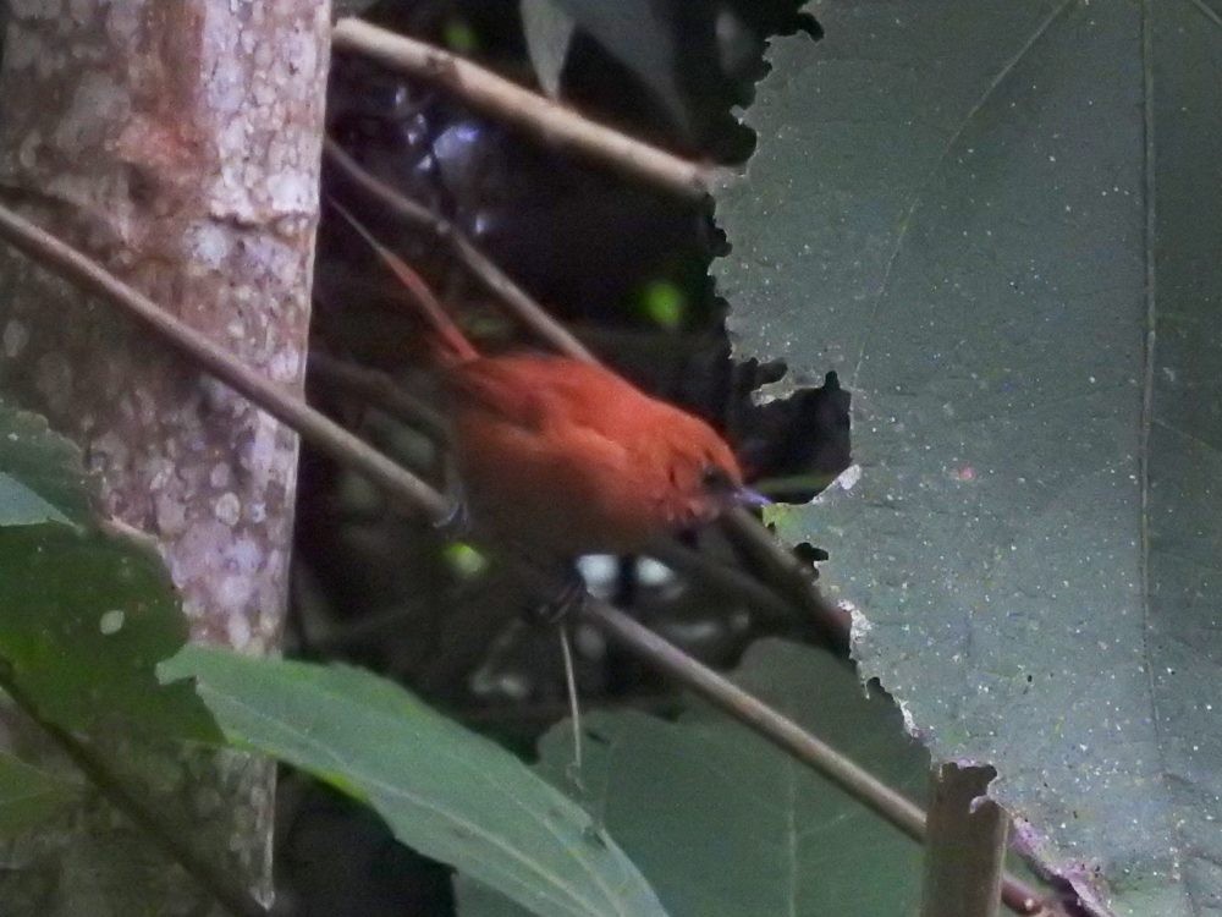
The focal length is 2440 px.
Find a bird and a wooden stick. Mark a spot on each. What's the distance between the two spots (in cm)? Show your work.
Bird: at (568, 446), depth ≈ 66.6 cm
Wooden stick: at (526, 108), depth ≈ 63.9 cm
Gap across the image ≈ 8.9 cm
Depth gap = 66.6 - 63.9 = 2.7 cm
Straight-line distance = √(gap across the image² + depth gap²) = √(8.9² + 2.7²) = 9.3 cm
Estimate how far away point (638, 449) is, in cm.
66.5
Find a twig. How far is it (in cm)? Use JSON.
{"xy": [577, 351], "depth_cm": 66.9}
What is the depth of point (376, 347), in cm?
70.8
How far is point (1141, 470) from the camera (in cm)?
40.1
